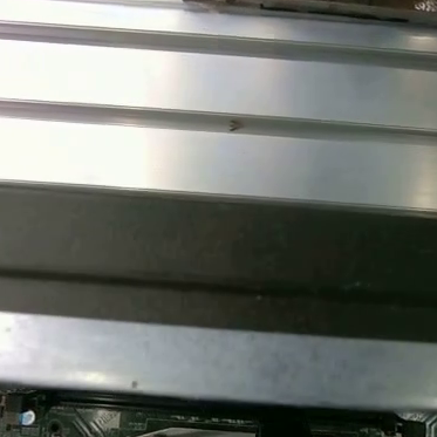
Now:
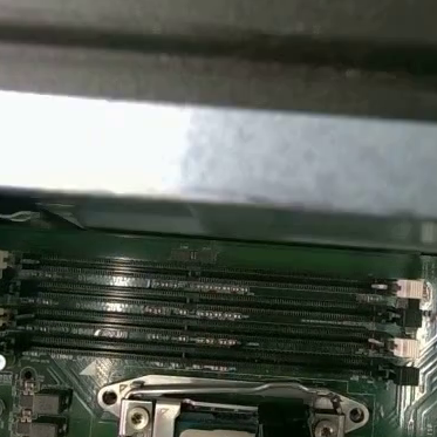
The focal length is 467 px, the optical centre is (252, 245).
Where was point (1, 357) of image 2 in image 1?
[31, 413]
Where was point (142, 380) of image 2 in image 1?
[163, 432]
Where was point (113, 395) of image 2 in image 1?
out of view
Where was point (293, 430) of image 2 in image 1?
on the gripper
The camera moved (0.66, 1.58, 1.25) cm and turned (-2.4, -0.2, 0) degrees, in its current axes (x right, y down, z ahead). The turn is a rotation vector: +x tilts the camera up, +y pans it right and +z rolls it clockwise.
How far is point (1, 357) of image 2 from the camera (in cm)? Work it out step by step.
Match in image 1: (31, 413)
Lens distortion: small
With the camera's turn undone = (31, 413) rotated by (2.4, 0.2, 0) degrees = (36, 391)
Disparity in x = 36 − 1 = 35 px
Pixels from centre = 36 − 252 = -216 px
Depth = (focal length × move right − pixels from centre × move ahead) / disparity = (467 × 0.66 − (-216) × 1.25) / 35 = (308.22 − (-270)) / 35 = 578.22 / 35 = 16.5 cm
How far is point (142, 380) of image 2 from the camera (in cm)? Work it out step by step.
Match in image 1: (163, 432)
Lens distortion: small
With the camera's turn undone = (163, 432) rotated by (2.4, 0.2, 0) degrees = (166, 410)
Disparity in y = 410 − 380 = 30 px
Pixels from centre = 410 − 245 = 165 px
Depth = (focal length × move down − pixels from centre × move ahead) / disparity = (467 × 1.58 − 165 × 1.25) / 30 = (737.86 − 206.25) / 30 = 531.61 / 30 = 17.7 cm
